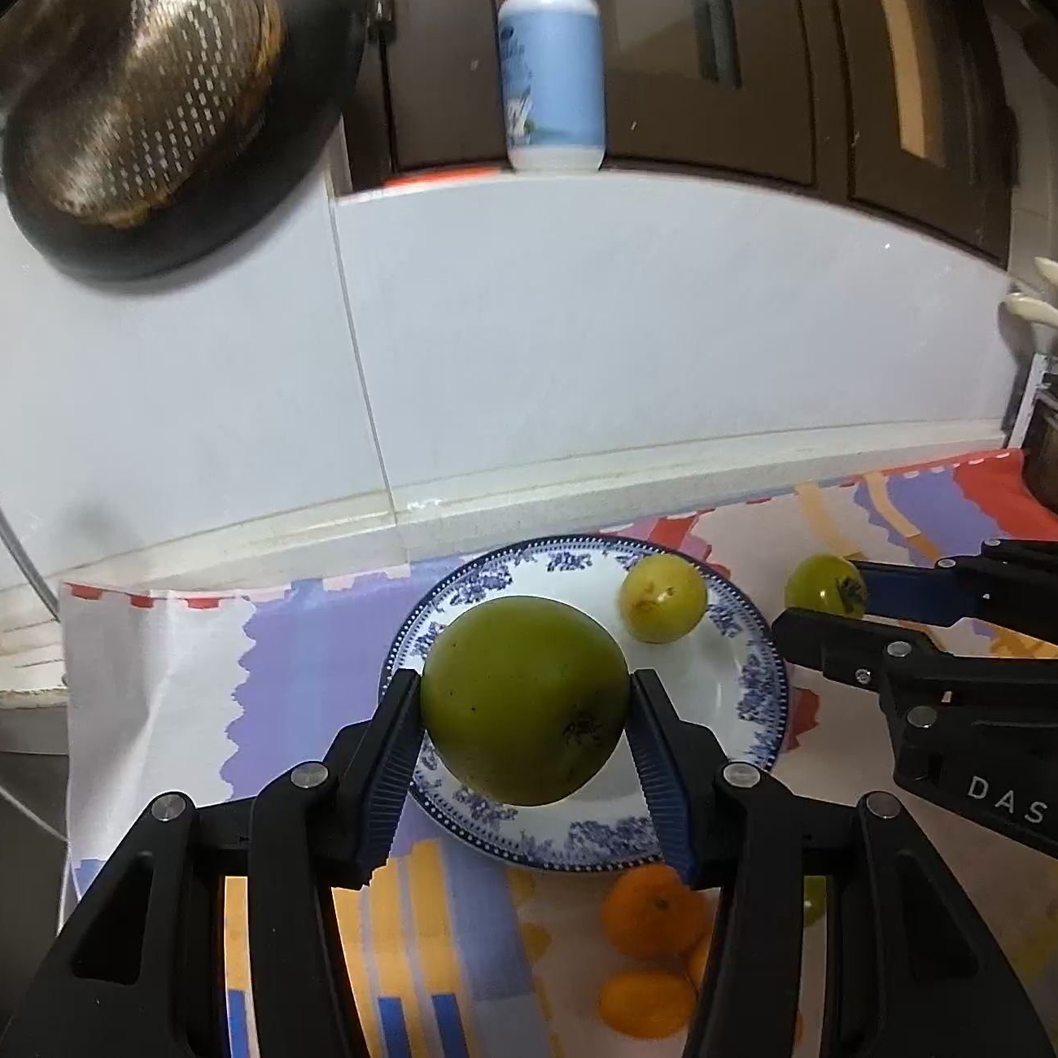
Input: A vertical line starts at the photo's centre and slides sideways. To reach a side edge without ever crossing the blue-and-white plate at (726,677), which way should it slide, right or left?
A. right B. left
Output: B. left
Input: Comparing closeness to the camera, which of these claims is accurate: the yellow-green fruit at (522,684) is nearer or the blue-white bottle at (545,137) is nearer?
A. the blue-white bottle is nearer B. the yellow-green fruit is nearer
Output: B. the yellow-green fruit is nearer
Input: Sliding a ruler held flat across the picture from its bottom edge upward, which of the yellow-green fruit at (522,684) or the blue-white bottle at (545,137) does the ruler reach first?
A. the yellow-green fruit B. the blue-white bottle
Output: A. the yellow-green fruit
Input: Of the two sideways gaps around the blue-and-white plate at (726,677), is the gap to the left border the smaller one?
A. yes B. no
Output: B. no
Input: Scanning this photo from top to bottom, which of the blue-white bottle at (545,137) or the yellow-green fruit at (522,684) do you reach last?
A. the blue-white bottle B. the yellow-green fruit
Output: B. the yellow-green fruit
